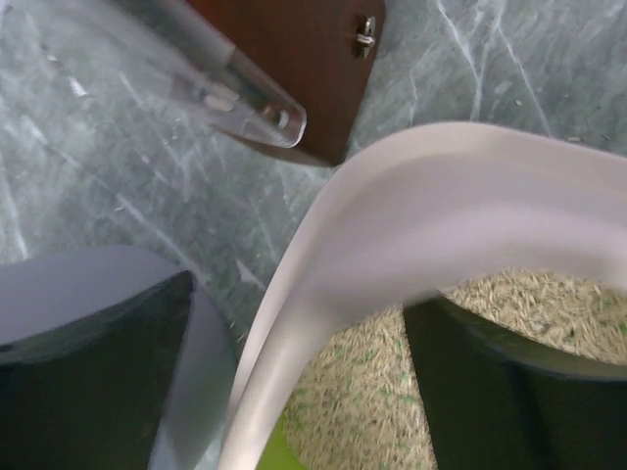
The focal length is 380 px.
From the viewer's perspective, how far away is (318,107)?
181 mm

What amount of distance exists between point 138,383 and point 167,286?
0.105 feet

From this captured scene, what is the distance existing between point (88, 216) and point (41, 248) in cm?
6.8

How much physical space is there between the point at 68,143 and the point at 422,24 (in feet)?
0.929

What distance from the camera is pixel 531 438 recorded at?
6.4 centimetres

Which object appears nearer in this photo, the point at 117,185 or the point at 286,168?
the point at 286,168

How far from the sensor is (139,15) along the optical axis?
0.335ft

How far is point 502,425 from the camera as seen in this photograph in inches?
2.80

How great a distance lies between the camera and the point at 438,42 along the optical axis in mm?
216

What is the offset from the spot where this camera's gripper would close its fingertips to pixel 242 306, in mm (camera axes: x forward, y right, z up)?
(143, -47, -35)

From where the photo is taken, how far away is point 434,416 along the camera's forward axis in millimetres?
109

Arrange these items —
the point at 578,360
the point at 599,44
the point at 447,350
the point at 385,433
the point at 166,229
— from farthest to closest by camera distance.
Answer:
1. the point at 166,229
2. the point at 385,433
3. the point at 599,44
4. the point at 447,350
5. the point at 578,360

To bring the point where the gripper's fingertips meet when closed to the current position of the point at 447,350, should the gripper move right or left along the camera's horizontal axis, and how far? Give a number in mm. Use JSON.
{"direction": "right", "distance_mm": 41}

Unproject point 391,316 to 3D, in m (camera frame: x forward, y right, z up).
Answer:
(0.241, 0.050, -0.050)

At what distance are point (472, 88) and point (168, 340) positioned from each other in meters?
0.202

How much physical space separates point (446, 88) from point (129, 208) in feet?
0.810

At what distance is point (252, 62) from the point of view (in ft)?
0.415

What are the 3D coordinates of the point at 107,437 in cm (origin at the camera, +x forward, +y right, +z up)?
(8.9, -4.8, -4.7)

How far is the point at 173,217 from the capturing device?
0.294 metres

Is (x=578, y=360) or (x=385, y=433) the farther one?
(x=385, y=433)

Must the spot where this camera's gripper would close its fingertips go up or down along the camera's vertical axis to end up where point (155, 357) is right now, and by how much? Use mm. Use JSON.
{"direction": "down", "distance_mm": 19}

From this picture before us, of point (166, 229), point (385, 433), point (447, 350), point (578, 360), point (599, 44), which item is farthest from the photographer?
point (166, 229)

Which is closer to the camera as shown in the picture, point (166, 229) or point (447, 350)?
point (447, 350)

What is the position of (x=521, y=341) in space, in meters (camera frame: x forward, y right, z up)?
(0.084, 0.046, -0.023)

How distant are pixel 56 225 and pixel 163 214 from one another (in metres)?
0.115

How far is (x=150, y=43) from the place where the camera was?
0.120 m

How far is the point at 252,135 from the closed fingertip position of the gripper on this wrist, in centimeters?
8.0
